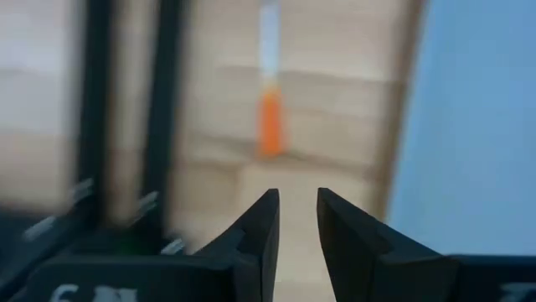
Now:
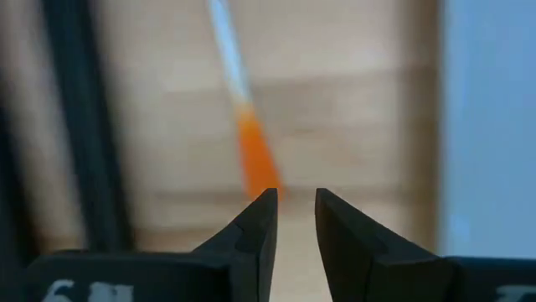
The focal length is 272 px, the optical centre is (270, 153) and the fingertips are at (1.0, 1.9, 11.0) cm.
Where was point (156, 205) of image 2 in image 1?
[193, 140]
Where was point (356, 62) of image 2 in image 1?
[355, 68]
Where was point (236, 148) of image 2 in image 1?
[259, 111]
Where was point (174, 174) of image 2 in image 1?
[210, 121]
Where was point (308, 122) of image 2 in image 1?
[315, 105]
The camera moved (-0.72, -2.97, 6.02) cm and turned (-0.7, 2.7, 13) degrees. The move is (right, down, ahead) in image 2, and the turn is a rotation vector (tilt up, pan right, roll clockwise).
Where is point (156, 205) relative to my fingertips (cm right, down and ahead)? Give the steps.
Same point in image 1: (193, 140)
Lens distortion: small
With the camera's turn undone = (193, 140) rotated by (0.7, -2.7, -13) degrees = (178, 156)
Shift in y = 156 - 205 = -49 px
Pixels from centre = 156 - 153 = 3 px
Depth = (focal length · move down - pixels from centre · move ahead) / shift = (272 · (-2.97) - 3 · 6.02) / (-49) = (-807.84 - 18.06) / (-49) = -825.9 / (-49) = 16.9 cm
Right of the camera = (x - centre x) · depth / focal length = (156 - 270) · 16.9 / 272 = -7.1 cm
Down from the camera = (y - centre y) · depth / focal length = (205 - 153) · 16.9 / 272 = 3.2 cm
From the fingertips = (right, down, depth) - fingertips = (-7.1, 3.2, 16.9) - (1.0, 1.9, 11.0) = (-8.1, 1.3, 5.9) cm
Would the fingertips close on that exact spot? no
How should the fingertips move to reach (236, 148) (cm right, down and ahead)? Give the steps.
Same point in image 1: (259, 111)
Lens distortion: small
With the camera's turn undone = (259, 111) rotated by (0.7, -2.7, -13) degrees = (237, 112)
Shift in y = 112 - 148 = -36 px
Pixels from centre = 112 - 153 = -41 px
Depth = (focal length · move down - pixels from centre · move ahead) / shift = (272 · (-2.97) - (-41) · 6.02) / (-36) = (-807.84 - (-246.82)) / (-36) = -561.02 / (-36) = 15.6 cm
Right of the camera = (x - centre x) · depth / focal length = (236 - 270) · 15.6 / 272 = -1.9 cm
Down from the camera = (y - centre y) · depth / focal length = (148 - 153) · 15.6 / 272 = -0.3 cm
From the fingertips = (right, down, depth) - fingertips = (-1.9, -0.3, 15.6) - (1.0, 1.9, 11.0) = (-2.9, -2.2, 4.6) cm
Would the fingertips close on that exact spot? no
